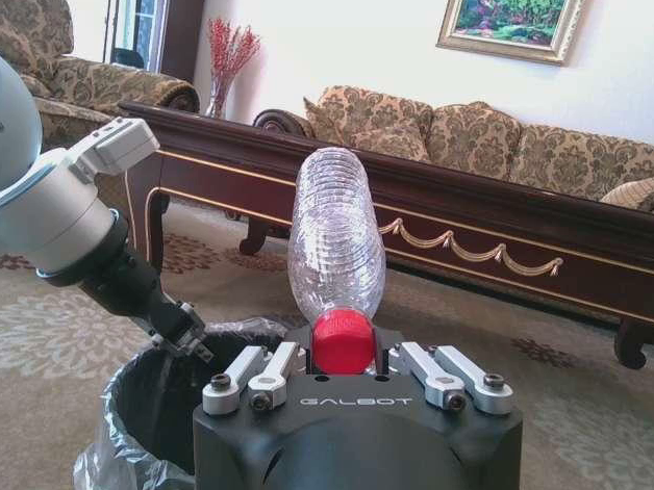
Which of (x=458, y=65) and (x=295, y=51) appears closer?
(x=458, y=65)

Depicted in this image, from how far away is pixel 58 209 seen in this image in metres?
0.26

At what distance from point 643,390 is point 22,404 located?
1.60m

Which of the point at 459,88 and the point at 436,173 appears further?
the point at 459,88

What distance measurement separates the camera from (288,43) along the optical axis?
9.762 feet

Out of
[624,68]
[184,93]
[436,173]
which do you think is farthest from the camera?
[624,68]

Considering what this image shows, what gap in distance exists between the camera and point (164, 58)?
2834 mm

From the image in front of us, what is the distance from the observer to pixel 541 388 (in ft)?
3.66

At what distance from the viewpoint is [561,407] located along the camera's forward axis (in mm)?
1040

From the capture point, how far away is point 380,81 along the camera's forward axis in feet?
9.36

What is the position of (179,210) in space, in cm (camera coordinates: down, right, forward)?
(-19.6, -83.8, 230.9)

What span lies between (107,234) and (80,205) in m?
0.03

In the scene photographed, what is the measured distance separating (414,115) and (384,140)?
0.30 metres

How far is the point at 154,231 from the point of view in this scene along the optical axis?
1092 mm

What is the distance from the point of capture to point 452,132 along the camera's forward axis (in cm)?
249.3

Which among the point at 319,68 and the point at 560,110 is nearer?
the point at 560,110

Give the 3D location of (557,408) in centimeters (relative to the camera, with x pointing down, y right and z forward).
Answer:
(41.4, 58.3, 102.9)

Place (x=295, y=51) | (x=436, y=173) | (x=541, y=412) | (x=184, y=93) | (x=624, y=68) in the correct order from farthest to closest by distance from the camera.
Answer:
1. (x=295, y=51)
2. (x=624, y=68)
3. (x=184, y=93)
4. (x=541, y=412)
5. (x=436, y=173)

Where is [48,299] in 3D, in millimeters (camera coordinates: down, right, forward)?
(133, -685, 987)

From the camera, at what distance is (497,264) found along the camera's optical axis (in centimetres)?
85.6

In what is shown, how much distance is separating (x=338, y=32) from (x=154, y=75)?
1.60 meters

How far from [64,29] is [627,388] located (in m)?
2.62

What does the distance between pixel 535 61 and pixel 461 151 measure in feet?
2.60
